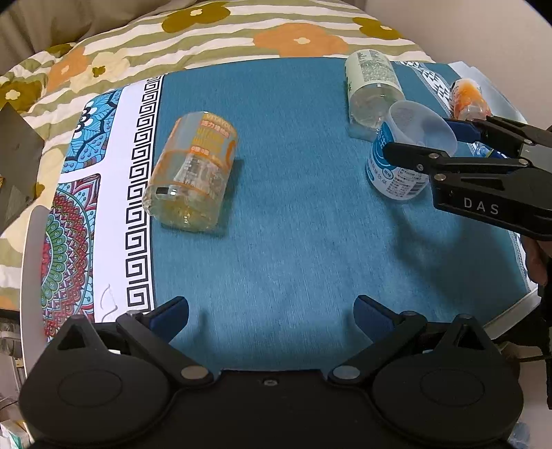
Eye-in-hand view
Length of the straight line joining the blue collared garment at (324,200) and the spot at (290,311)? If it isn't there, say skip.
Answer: skip
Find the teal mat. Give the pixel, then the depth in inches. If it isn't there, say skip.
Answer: (293,225), 8.3 in
